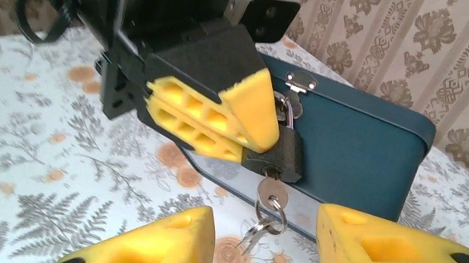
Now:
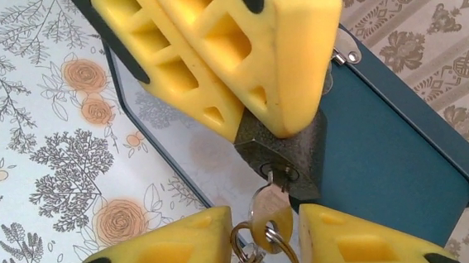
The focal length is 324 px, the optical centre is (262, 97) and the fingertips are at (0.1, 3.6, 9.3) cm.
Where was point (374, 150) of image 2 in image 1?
[342, 136]
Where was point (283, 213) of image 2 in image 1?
[279, 190]
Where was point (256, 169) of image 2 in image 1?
[259, 172]
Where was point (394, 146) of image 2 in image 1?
[358, 128]
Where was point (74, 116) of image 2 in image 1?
[174, 185]
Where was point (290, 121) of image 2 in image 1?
[262, 143]
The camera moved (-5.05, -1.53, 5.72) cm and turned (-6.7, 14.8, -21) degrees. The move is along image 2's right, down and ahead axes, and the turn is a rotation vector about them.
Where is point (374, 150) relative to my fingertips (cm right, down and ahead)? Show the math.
In image 1: (342, 136)
Lens distortion: small
Corrected for the turn = (342, 136) rotated by (6.7, -14.8, 21) degrees = (246, 108)
Disparity in x = 246 - 374 = -128 px
Pixels from centre = 246 - 262 = -16 px
Depth = (focal length · move right - pixels from centre · move ahead) / disparity = (324 · (-5.05) - (-16) · 5.72) / (-128) = (-1636.2 - (-91.52)) / (-128) = -1544.68 / (-128) = 12.1 cm
Right of the camera = (x - centre x) · depth / focal length = (374 - 262) · 12.1 / 324 = 4.2 cm
Down from the camera = (y - centre y) · depth / focal length = (150 - 97) · 12.1 / 324 = 2.0 cm
Offset = (right, down, depth) - fingertips = (4.2, 2.0, 12.1) - (0.1, 3.6, 9.3) = (4.1, -1.6, 2.8) cm
Between the fingers? no
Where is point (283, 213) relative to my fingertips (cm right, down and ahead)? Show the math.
In image 1: (279, 190)
Lens distortion: small
Corrected for the turn = (279, 190) rotated by (6.7, -14.8, 21) degrees = (169, 138)
Disparity in x = 169 - 283 = -114 px
Pixels from centre = 169 - 262 = -93 px
Depth = (focal length · move right - pixels from centre · move ahead) / disparity = (324 · (-5.05) - (-93) · 5.72) / (-114) = (-1636.2 - (-531.96)) / (-114) = -1104.24 / (-114) = 9.7 cm
Right of the camera = (x - centre x) · depth / focal length = (283 - 262) · 9.7 / 324 = 0.6 cm
Down from the camera = (y - centre y) · depth / focal length = (213 - 97) · 9.7 / 324 = 3.5 cm
Offset = (right, down, depth) - fingertips = (0.6, 3.5, 9.7) - (0.1, 3.6, 9.3) = (0.5, -0.1, 0.4) cm
Between the fingers? yes
